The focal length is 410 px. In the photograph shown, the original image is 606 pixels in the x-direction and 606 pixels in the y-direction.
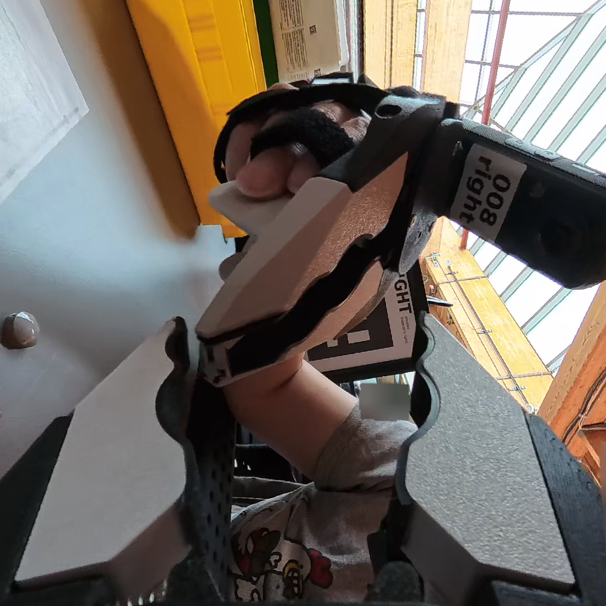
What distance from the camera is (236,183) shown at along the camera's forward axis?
6.25 inches

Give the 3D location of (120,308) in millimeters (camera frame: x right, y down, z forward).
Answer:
(-126, 6, 280)

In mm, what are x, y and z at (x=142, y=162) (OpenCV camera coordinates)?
(-141, -119, 373)

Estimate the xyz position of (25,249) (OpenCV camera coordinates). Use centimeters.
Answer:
(-13.1, -2.4, 19.6)

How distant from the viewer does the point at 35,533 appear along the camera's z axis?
0.203 feet

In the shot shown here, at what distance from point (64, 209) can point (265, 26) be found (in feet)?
1.940

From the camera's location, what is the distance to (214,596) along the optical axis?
2.08 inches

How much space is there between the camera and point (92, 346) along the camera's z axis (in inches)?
9.29

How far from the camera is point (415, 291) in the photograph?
2.344 ft

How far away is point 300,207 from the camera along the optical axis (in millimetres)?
131

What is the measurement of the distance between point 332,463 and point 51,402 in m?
0.295

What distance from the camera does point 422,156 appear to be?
0.572 feet

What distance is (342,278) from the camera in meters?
0.170

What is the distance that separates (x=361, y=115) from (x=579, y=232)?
0.344 ft

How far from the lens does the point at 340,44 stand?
685 mm
